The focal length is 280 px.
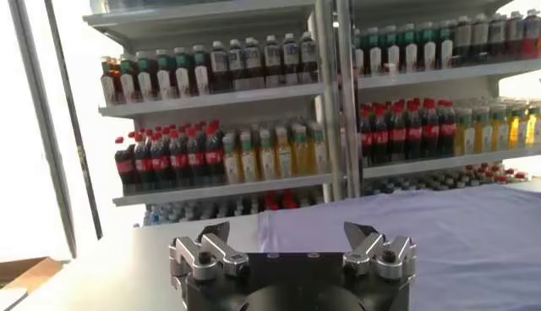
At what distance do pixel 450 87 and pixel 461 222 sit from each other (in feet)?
2.935

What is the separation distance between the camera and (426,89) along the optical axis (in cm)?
108.1

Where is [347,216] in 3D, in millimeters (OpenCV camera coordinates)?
(130, 103, 490)

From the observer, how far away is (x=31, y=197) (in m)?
1.758

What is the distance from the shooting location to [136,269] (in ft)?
1.355

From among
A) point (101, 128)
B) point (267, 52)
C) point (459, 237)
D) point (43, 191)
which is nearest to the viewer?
point (459, 237)

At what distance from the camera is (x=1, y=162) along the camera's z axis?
5.505 feet

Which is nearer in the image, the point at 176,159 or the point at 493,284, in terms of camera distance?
the point at 493,284

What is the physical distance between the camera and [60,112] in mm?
1666

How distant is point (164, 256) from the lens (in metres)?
0.436

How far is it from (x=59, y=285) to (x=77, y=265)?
0.048m

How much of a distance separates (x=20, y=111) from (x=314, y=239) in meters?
2.000

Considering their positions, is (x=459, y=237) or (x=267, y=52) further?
(x=267, y=52)

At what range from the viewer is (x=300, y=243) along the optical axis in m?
0.426

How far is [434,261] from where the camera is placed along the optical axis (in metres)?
0.353

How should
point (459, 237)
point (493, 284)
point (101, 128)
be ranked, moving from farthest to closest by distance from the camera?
point (101, 128), point (459, 237), point (493, 284)

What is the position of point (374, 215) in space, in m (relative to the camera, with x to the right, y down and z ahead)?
(0.176, 0.099, 0.483)

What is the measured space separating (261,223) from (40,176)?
6.255ft

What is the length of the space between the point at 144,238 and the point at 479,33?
100.2cm

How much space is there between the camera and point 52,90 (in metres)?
1.628

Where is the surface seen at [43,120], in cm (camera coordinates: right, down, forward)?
(-132.1, -21.7, 157.9)

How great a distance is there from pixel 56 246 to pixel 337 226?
2.139m
